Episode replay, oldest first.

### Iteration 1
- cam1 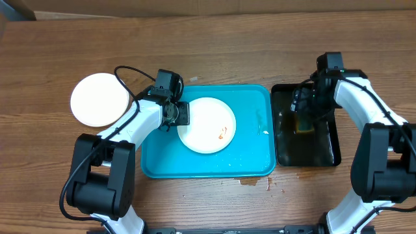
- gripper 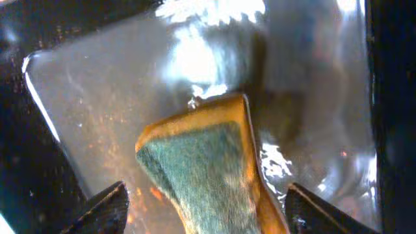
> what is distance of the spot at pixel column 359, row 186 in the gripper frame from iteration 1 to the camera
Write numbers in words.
one hundred twelve millimetres
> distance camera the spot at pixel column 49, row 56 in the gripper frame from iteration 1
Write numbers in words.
one hundred twelve millimetres

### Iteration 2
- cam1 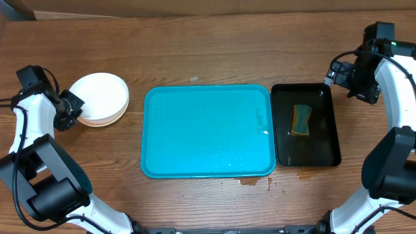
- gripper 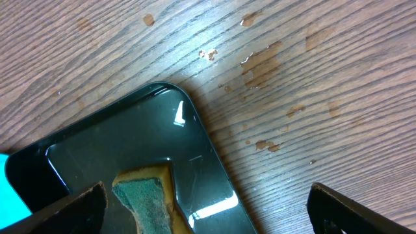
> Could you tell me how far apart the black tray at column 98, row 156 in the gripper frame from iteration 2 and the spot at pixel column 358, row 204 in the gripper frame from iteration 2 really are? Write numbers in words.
two hundred twenty-five millimetres
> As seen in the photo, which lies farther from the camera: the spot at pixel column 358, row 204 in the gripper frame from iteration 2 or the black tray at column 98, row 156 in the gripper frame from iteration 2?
the black tray at column 98, row 156 in the gripper frame from iteration 2
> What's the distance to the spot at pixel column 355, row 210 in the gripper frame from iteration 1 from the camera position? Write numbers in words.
one hundred eighteen millimetres
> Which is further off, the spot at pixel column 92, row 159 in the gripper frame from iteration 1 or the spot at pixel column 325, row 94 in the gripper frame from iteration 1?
the spot at pixel column 92, row 159 in the gripper frame from iteration 1
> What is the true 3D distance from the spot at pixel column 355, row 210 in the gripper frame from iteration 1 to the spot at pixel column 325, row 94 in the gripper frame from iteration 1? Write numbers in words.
seventy-two millimetres
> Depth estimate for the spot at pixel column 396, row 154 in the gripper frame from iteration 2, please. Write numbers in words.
one hundred ninety-nine millimetres
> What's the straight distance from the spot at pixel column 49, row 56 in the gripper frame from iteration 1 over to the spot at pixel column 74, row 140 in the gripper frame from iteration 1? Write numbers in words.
fifty millimetres
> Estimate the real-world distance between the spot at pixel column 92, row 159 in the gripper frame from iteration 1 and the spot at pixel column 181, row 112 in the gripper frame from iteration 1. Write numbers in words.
sixty-eight millimetres
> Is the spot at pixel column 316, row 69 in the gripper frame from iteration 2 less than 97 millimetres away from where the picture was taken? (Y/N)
N
